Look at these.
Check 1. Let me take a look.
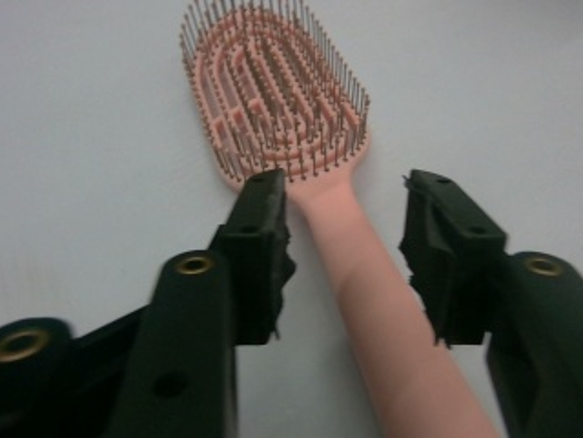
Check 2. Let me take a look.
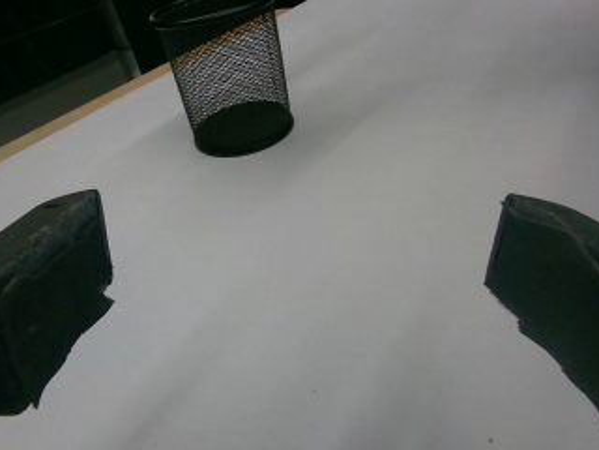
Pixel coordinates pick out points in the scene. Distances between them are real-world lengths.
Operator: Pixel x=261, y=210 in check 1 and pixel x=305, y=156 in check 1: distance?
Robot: approximately 93 mm
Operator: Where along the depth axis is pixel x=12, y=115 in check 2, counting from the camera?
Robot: approximately 1455 mm
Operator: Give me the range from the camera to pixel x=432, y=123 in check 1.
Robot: approximately 190 mm
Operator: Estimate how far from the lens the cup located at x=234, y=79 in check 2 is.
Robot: approximately 278 mm
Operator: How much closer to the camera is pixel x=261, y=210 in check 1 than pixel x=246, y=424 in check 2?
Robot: 61 mm
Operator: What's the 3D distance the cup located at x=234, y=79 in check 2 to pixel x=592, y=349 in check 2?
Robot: approximately 258 mm
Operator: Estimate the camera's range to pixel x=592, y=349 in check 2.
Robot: approximately 71 mm
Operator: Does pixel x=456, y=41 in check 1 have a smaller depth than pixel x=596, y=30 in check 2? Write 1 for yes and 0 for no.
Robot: 1
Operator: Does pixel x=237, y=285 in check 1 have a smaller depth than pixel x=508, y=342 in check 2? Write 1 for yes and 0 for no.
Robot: 1
